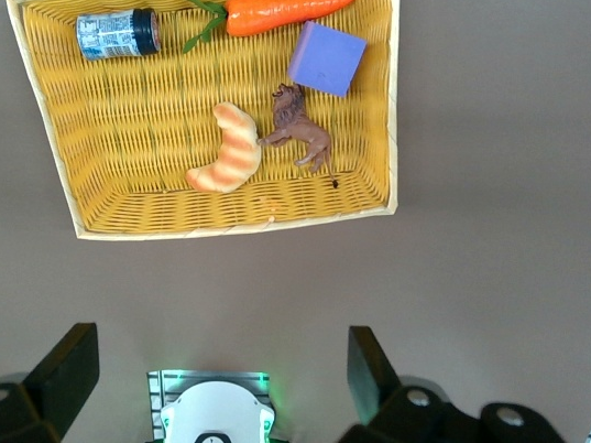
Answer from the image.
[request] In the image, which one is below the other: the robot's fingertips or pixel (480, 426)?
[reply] Pixel (480, 426).
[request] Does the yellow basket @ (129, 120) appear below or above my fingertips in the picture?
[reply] Above.
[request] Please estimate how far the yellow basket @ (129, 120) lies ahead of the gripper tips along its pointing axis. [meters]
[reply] 0.374m.
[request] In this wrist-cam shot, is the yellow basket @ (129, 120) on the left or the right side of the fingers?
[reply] Left.
